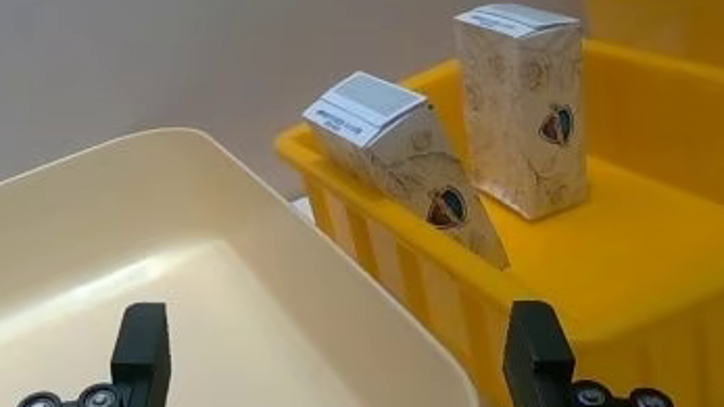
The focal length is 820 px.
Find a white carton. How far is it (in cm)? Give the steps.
Position in the image: (518, 51)
Edges: (516, 5), (526, 216)
Size in pixels = sqrt((526 - 516)**2 + (216 - 5)**2) = 211 px
Real size ~ 10.6 cm
Distance from the camera = focal length * real size / size in pixels = 820 * 10.6 / 211 = 41.2 cm
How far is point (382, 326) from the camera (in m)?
0.273
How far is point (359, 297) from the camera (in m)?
0.285
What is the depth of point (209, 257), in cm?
47.6
